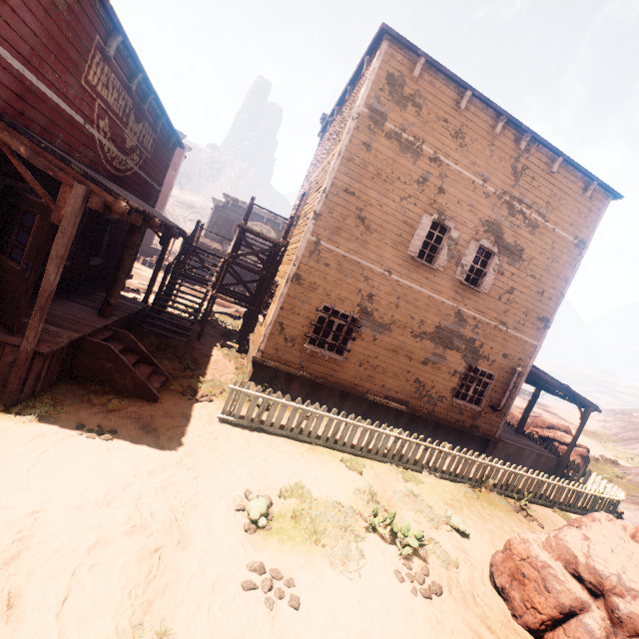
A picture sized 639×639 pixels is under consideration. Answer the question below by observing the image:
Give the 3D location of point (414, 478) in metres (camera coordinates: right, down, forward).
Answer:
(2.46, 4.10, 8.23)

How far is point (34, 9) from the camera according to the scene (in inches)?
196

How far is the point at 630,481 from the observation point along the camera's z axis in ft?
65.2

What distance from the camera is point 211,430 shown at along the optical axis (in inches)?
265

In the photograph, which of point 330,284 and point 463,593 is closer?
point 463,593

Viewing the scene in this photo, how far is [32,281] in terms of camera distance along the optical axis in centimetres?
525

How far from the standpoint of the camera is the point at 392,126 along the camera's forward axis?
9633 mm

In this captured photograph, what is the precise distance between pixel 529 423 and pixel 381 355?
13.5m

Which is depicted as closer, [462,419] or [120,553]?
[120,553]

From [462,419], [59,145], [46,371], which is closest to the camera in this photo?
[46,371]

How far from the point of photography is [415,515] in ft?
21.9

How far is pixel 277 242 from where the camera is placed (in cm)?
1259

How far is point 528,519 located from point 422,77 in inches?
514

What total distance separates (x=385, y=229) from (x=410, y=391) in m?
5.71

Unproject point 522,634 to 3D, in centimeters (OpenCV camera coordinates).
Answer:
(307, 475, 482)

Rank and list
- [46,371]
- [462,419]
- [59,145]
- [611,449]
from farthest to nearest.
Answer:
[611,449] > [462,419] > [59,145] > [46,371]

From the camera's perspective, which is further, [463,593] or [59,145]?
[59,145]

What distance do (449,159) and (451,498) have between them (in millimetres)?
9953

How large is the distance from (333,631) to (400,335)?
27.2 ft

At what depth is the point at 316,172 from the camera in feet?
43.3

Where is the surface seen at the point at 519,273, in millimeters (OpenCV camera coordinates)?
(7259, -1684, 11586)

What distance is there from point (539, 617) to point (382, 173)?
408 inches

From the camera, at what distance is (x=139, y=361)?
781 centimetres
